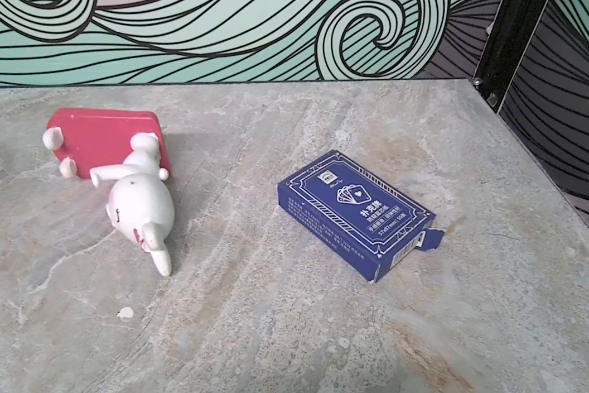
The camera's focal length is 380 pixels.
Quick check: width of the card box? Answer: 6.2 centimeters
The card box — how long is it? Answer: 9.5 centimeters
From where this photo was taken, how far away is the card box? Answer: 25.3 centimeters
